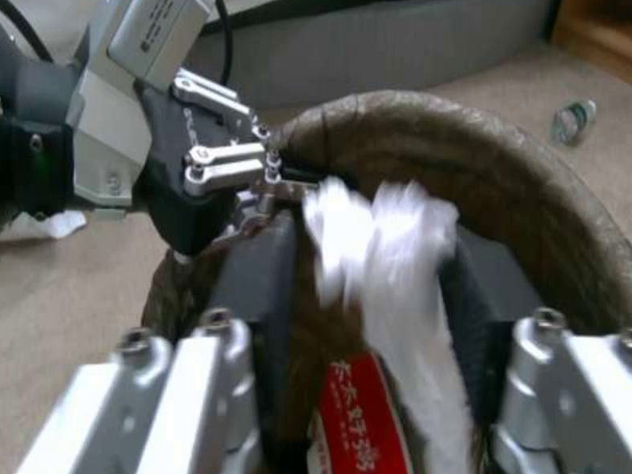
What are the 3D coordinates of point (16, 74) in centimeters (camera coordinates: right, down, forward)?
(-13.7, -5.6, 18.2)

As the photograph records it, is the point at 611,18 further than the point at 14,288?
Yes

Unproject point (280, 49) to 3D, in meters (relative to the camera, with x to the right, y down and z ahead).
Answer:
(-0.085, -0.341, 0.946)

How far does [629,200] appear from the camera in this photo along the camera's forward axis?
813mm

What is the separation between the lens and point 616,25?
126.0 cm

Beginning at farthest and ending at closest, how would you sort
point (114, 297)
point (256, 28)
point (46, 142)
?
point (256, 28) > point (114, 297) > point (46, 142)

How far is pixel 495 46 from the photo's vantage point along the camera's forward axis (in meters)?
1.168

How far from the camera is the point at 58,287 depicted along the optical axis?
2.135ft

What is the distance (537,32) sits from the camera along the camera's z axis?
50.28 inches

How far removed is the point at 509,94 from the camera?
109.7 centimetres

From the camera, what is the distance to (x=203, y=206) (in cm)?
18.8

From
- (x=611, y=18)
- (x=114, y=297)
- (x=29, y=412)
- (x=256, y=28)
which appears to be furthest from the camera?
(x=611, y=18)

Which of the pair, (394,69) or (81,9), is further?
(394,69)

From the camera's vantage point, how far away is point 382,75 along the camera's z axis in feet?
3.421

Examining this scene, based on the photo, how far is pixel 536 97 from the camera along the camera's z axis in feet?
3.577

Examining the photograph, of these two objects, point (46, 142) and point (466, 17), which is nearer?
point (46, 142)

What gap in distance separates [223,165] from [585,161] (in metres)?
0.994

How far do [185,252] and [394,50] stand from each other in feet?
3.069

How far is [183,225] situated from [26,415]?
497 millimetres

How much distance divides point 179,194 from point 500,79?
119.4 centimetres

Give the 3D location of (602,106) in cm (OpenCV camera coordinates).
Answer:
(80.3, -27.4, 105.8)

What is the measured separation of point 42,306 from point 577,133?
1157 millimetres

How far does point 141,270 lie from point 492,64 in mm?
1088
